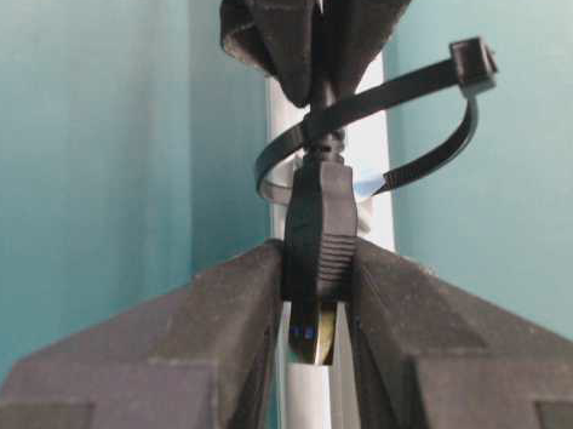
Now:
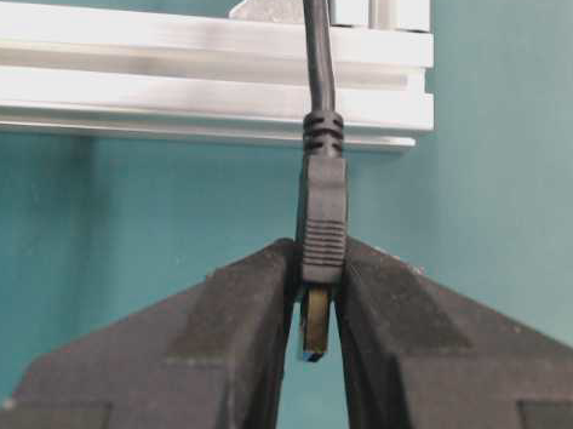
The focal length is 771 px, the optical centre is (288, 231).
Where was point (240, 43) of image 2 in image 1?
out of view
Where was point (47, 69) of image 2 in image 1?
out of view
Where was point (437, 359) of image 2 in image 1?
on the gripper
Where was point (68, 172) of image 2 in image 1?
out of view
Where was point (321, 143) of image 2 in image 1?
moved
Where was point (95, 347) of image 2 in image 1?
on the gripper
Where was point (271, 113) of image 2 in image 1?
out of view
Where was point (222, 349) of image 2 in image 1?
on the gripper
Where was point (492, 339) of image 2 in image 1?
on the gripper
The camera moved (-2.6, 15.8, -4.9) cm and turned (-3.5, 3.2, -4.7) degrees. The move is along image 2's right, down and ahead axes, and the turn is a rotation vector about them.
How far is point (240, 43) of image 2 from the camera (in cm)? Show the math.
Same point in image 1: out of view, so can't triangulate
Depth ≈ 21.7 cm
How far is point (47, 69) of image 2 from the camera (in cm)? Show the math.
Same point in image 1: out of view, so can't triangulate
Depth ≈ 21.0 cm
